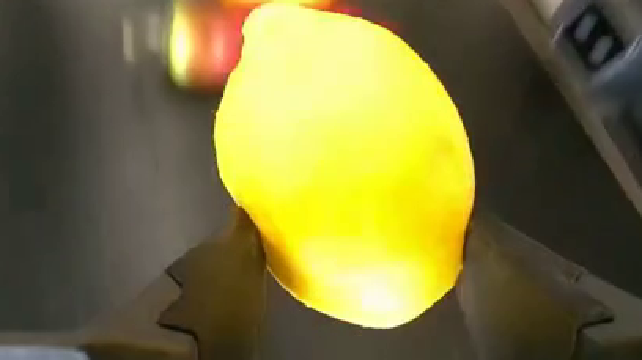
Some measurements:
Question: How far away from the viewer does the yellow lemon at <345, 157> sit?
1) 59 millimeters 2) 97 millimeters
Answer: 2

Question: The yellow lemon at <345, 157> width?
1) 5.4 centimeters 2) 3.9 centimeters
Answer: 1

